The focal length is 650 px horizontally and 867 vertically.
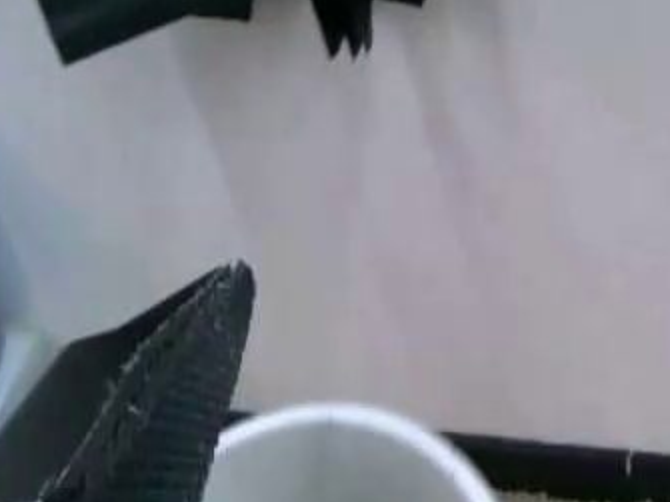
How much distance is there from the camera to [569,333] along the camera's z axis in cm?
52.4

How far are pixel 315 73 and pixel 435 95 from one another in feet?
0.314

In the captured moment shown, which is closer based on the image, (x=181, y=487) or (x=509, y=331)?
(x=181, y=487)

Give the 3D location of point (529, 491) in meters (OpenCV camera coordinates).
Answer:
(0.192, 0.179, 0.619)

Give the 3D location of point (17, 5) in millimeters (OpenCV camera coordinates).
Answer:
(-265, -156, 606)

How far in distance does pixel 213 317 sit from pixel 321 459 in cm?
30.5

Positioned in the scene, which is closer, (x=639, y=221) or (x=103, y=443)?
(x=103, y=443)

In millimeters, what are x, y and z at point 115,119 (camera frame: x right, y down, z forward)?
(-192, -87, 623)

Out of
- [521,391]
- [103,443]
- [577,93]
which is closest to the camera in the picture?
[103,443]

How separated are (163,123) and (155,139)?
0.019m

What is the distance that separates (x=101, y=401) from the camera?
8.5 centimetres

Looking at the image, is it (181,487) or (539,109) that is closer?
(181,487)

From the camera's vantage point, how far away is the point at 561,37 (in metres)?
0.420

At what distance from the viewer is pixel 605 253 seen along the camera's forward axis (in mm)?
476

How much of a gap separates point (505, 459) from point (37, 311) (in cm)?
55.4

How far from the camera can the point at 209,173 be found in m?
0.608

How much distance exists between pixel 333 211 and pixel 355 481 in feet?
0.711

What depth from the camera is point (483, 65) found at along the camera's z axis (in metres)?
0.453

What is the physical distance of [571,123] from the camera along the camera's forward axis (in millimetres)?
443

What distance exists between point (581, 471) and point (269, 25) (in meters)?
0.407

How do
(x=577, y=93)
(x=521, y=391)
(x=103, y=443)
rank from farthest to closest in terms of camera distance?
(x=521, y=391) → (x=577, y=93) → (x=103, y=443)

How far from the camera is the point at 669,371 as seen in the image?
499 millimetres

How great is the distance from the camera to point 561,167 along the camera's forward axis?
18.18 inches
